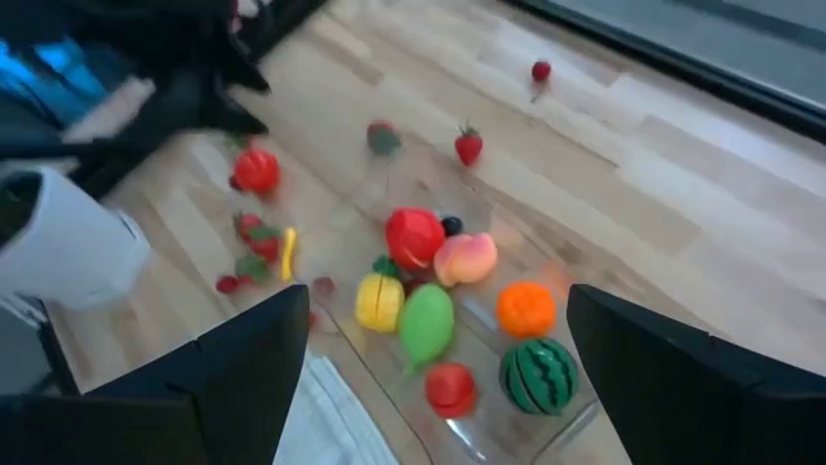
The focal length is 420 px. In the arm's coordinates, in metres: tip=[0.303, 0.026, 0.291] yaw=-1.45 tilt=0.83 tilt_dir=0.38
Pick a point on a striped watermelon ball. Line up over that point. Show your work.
Striped watermelon ball: pixel (537, 368)
Going straight down, the gripper lands at: (513, 385)
Offset right in the picture: about 0.019 m
Offset up in the picture: about 0.011 m
Picture right, in the arm's axes = (cos(yaw), sin(yaw)) = (cos(-1.45), sin(-1.45)) = (0.121, -0.993)
Picture up, in the arm's axes = (-sin(yaw), cos(yaw)) = (0.993, 0.121)
Move = offset right * picture right + offset up * picture up = 0.019 * (0.121, -0.993) + 0.011 * (0.993, 0.121) = (0.013, -0.018) m
Goal = tip + move = (0.303, 0.026) + (0.013, -0.018) = (0.316, 0.008) m
Length of the move = sqrt(0.013^2 + (-0.018)^2) = 0.022 m
Already lined up (within 0.02 m)? 0.022 >= 0.02, so no
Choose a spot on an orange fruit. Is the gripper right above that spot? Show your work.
Orange fruit: pixel (525, 308)
Going straight down, the gripper lands at: (513, 385)
Offset right in the picture: about 0.016 m
Offset up in the picture: about 0.064 m
Picture right, in the arm's axes = (cos(yaw), sin(yaw)) = (cos(-1.45), sin(-1.45)) = (0.121, -0.993)
Picture up, in the arm's axes = (-sin(yaw), cos(yaw)) = (0.993, 0.121)
Move = offset right * picture right + offset up * picture up = 0.016 * (0.121, -0.993) + 0.064 * (0.993, 0.121) = (0.065, -0.008) m
Goal = tip + move = (0.303, 0.026) + (0.065, -0.008) = (0.368, 0.018) m
Length of the move = sqrt(0.065^2 + (-0.008)^2) = 0.065 m
Lined up (within 0.02 m)? 0.065 >= 0.02, so no
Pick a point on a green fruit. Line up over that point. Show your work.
Green fruit: pixel (426, 330)
Going straight down, the gripper lands at: (513, 385)
Offset right in the picture: about -0.072 m
Offset up in the picture: about 0.049 m
Picture right, in the arm's axes = (cos(yaw), sin(yaw)) = (cos(-1.45), sin(-1.45)) = (0.121, -0.993)
Picture up, in the arm's axes = (-sin(yaw), cos(yaw)) = (0.993, 0.121)
Move = offset right * picture right + offset up * picture up = -0.072 * (0.121, -0.993) + 0.049 * (0.993, 0.121) = (0.040, 0.077) m
Goal = tip + move = (0.303, 0.026) + (0.040, 0.077) = (0.343, 0.103) m
Length of the move = sqrt(0.040^2 + 0.077^2) = 0.087 m
Already lined up (within 0.02 m)? 0.087 >= 0.02, so no
